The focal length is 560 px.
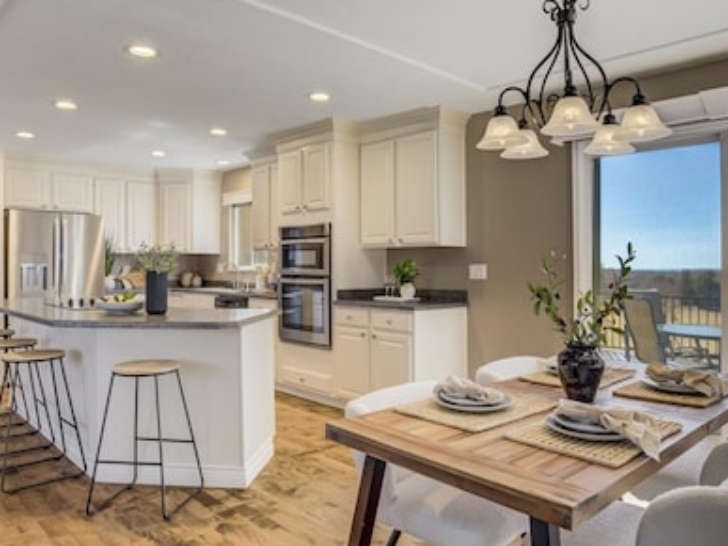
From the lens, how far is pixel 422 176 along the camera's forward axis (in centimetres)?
444

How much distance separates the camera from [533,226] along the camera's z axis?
13.4ft

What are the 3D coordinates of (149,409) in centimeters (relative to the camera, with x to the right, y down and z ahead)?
(-119, 76, 320)

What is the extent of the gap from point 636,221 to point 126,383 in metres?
3.31

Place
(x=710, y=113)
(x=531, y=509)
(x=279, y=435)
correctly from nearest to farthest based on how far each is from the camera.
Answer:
(x=531, y=509) < (x=710, y=113) < (x=279, y=435)

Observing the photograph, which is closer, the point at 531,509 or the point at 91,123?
the point at 531,509

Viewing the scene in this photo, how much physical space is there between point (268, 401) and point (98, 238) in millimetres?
3699

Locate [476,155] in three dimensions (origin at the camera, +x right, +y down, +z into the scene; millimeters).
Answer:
(903, -937, 4453)

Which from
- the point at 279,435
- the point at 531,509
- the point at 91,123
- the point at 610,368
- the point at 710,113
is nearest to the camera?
the point at 531,509

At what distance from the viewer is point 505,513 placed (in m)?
1.73

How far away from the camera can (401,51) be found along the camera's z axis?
3.14 m

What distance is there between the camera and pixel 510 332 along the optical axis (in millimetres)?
4211

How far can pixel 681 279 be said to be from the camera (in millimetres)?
3459

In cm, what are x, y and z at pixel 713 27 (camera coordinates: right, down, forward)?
(176, -123, 276)

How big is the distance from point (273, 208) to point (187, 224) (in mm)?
1845

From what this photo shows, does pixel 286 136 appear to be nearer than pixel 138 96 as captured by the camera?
No

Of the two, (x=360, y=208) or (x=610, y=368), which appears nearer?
(x=610, y=368)

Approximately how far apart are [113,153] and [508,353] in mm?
4525

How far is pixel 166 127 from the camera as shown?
16.1 feet

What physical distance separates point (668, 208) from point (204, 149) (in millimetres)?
4337

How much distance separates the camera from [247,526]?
2690 millimetres

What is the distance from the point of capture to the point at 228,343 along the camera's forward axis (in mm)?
3148

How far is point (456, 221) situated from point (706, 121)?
6.02ft
